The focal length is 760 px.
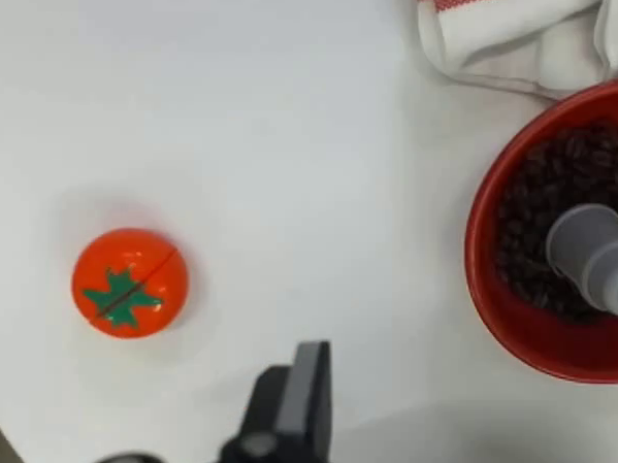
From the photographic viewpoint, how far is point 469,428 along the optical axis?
47.4 cm

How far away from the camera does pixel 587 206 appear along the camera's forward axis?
15.85 inches

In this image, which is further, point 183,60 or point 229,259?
point 229,259

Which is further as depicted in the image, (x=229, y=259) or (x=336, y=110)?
(x=229, y=259)

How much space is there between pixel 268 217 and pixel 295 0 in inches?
4.51

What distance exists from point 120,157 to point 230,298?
98mm

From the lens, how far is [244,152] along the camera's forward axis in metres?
0.41

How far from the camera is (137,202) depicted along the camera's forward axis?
16.84 inches

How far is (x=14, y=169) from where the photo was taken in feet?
1.39

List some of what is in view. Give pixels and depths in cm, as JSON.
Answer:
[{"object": "tomato", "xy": [129, 285], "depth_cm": 39.9}]

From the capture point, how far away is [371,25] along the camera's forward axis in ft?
1.28

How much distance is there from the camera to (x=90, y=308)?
40.6 centimetres

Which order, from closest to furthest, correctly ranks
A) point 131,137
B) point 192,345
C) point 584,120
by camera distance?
point 584,120 < point 131,137 < point 192,345

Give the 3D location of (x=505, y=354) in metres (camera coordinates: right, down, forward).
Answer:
(0.121, 0.076, 0.454)

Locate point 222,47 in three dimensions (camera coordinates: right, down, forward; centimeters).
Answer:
(-4.3, -9.2, 39.8)

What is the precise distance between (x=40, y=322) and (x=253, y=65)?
195 millimetres

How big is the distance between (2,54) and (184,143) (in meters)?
0.10

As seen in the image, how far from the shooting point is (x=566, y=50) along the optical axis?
0.36 m
